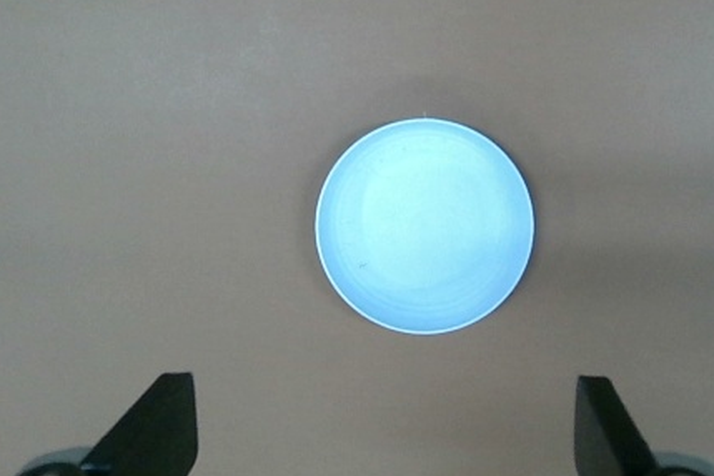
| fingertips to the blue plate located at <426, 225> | 45 centimetres. |
